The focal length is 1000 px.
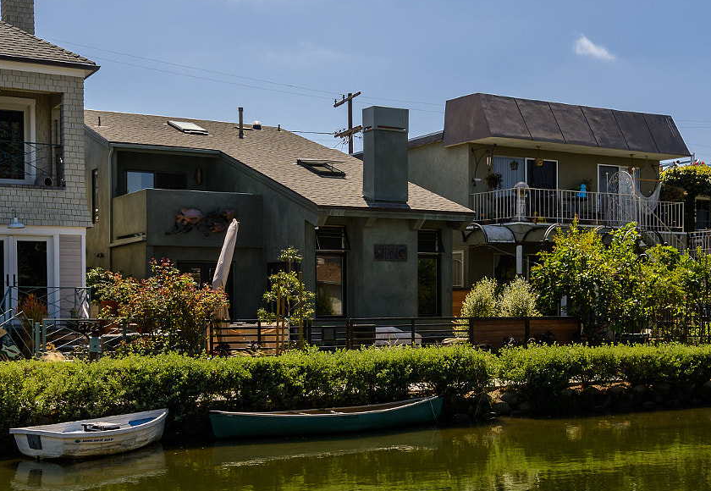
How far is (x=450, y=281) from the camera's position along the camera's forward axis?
25.4 meters

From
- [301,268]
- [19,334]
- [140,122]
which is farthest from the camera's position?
[140,122]

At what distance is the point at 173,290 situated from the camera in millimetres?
17656

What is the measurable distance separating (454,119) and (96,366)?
17.8 meters

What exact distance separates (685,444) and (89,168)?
702 inches

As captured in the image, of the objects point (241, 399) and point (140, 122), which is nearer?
point (241, 399)

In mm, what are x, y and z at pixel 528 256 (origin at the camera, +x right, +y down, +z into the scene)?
(5148, 312, 29847)

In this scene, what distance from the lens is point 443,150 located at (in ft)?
103

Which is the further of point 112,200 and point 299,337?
point 112,200

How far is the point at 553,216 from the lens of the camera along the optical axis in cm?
2960

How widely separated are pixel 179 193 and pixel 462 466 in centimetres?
1185

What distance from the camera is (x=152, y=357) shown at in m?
16.2

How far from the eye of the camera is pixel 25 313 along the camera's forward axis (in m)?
19.0

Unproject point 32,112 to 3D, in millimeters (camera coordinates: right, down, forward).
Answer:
(-7285, -3006, 22272)

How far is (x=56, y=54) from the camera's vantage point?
21.6 m

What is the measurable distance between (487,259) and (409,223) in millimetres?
6331

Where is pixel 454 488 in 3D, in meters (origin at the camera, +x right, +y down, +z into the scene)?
(1.27, 3.12, 12.91)

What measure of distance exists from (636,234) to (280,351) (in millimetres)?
9545

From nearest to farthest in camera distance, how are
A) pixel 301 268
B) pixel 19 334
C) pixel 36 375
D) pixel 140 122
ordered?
pixel 36 375 → pixel 19 334 → pixel 301 268 → pixel 140 122

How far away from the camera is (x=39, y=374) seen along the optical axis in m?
15.0

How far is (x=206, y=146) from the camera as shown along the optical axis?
26797mm

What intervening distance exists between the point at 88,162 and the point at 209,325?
36.4 feet

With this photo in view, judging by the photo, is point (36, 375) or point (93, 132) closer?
point (36, 375)
